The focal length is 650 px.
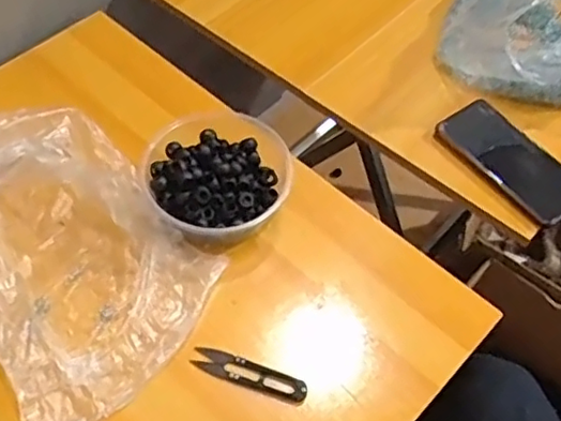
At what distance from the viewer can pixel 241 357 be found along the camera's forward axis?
0.573 metres

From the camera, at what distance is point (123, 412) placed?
53.4cm

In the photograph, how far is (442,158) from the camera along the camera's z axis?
28.28 inches

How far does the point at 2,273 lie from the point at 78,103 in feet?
0.744

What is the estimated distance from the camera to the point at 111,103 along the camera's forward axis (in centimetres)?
73.3

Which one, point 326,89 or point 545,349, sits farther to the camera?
point 545,349

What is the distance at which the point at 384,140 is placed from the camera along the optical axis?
0.730 m

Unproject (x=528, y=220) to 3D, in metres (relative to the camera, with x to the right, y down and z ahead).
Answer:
(0.253, 0.010, 0.675)

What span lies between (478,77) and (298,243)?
0.316 m

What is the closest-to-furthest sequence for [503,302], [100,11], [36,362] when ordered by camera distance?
1. [36,362]
2. [100,11]
3. [503,302]

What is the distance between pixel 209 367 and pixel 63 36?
0.467 m

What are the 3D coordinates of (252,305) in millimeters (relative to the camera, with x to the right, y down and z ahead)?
(-27, 89, 608)

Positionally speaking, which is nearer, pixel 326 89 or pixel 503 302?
pixel 326 89

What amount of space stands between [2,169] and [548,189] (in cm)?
56.2

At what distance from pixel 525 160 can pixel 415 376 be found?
0.973 feet

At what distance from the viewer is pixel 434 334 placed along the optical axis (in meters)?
0.599

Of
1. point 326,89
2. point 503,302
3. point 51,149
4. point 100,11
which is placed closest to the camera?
point 51,149

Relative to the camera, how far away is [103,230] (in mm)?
643

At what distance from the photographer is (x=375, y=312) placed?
60.4cm

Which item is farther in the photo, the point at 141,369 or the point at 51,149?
the point at 51,149

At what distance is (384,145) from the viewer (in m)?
0.729

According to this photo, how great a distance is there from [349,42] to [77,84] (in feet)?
1.530

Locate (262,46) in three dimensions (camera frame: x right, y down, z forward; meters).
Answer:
(-0.029, -0.264, 1.067)
